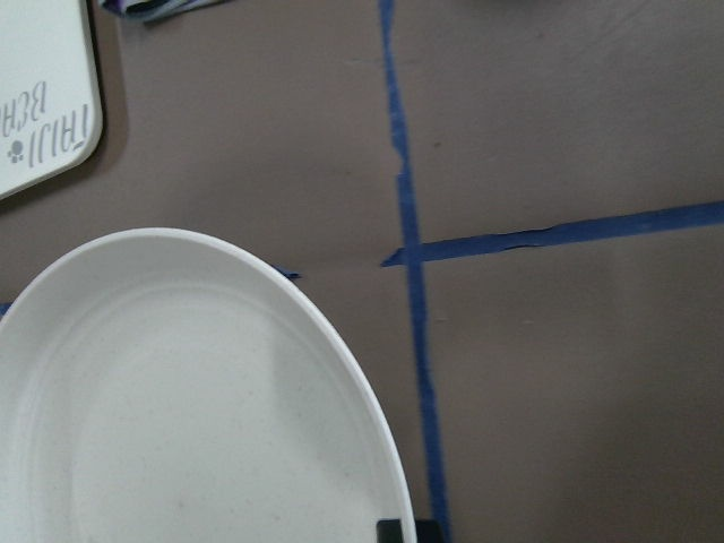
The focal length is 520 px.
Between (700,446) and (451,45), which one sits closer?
(700,446)

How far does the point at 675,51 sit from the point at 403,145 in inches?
5.39

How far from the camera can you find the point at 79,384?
221mm

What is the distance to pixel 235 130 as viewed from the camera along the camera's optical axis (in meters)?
0.343

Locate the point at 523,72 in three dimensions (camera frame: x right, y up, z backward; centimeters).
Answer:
(8.2, 10.1, -26.9)

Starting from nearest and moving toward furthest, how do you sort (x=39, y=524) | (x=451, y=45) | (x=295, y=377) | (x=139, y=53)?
(x=295, y=377), (x=39, y=524), (x=451, y=45), (x=139, y=53)

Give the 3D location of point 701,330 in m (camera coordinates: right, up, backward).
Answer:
(0.152, -0.027, -0.234)

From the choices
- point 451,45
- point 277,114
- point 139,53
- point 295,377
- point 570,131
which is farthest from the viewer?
point 139,53

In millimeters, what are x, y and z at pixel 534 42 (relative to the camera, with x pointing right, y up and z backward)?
(87, 116, -267)

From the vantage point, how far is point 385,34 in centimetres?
30.1

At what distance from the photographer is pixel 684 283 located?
23.7 centimetres

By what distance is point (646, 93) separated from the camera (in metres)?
0.245

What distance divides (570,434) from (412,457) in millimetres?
84

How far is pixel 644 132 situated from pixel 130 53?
347 mm

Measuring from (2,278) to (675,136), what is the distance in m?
0.495

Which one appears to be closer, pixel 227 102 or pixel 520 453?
pixel 520 453

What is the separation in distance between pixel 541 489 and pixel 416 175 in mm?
174

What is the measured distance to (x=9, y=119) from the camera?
0.438 metres

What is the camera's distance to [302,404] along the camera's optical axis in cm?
18.6

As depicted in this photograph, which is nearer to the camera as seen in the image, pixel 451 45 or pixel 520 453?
pixel 520 453

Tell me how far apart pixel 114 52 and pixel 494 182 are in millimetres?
305

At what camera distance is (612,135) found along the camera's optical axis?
25.1cm

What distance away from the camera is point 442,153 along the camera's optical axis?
28.5 cm
